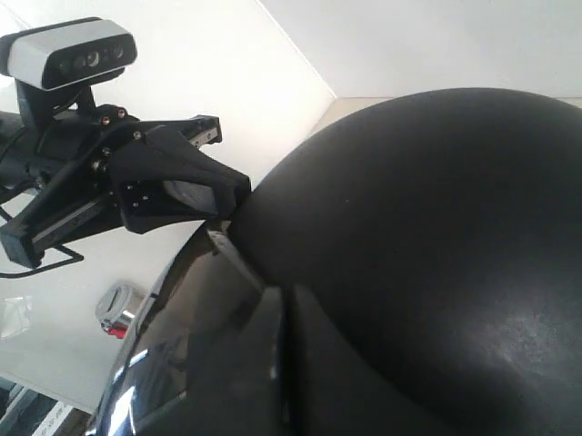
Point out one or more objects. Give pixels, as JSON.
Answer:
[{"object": "dome", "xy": [436, 228]}]

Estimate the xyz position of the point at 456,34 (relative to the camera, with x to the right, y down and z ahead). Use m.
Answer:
(0.241, -0.238, 0.653)

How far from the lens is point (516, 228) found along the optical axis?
0.113 meters

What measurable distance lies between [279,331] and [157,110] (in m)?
0.699

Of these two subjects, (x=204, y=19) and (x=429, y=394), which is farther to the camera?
(x=204, y=19)

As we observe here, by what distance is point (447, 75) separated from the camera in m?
0.742

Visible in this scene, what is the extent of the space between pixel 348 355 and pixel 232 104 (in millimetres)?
764

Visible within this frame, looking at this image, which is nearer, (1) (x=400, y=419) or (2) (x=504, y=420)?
(1) (x=400, y=419)

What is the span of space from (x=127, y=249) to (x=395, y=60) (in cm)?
56.1

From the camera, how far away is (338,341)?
0.088m

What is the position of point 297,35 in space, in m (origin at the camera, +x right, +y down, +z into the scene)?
(0.015, -0.317, 0.875)

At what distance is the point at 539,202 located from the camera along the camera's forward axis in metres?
0.117

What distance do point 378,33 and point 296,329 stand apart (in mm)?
731

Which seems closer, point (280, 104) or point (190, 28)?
point (190, 28)

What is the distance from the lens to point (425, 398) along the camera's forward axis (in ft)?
0.335

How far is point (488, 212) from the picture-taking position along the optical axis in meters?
0.118

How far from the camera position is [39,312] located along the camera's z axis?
71.4 cm

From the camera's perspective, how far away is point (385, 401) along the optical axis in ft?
0.223
